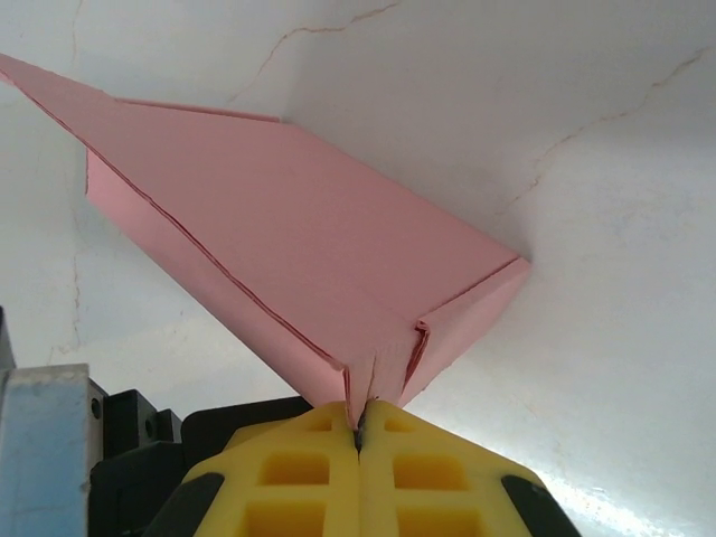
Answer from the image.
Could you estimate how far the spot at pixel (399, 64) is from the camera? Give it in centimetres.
20.8 centimetres

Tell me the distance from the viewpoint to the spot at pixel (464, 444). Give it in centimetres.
7.2 centimetres

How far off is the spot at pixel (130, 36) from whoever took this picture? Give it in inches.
12.3 inches

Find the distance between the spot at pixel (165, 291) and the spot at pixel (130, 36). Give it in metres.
0.185 metres

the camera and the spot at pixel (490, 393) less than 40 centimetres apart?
yes

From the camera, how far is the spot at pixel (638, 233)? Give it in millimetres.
165 millimetres

